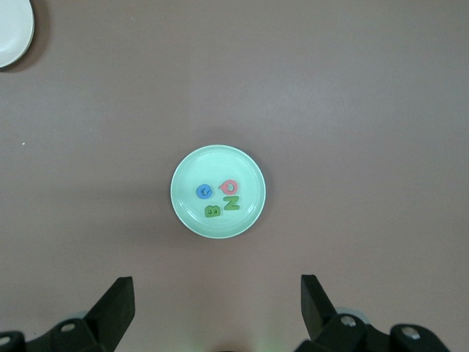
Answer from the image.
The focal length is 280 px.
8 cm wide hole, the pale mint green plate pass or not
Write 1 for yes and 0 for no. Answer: 0
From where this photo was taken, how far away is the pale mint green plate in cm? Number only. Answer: 61.5
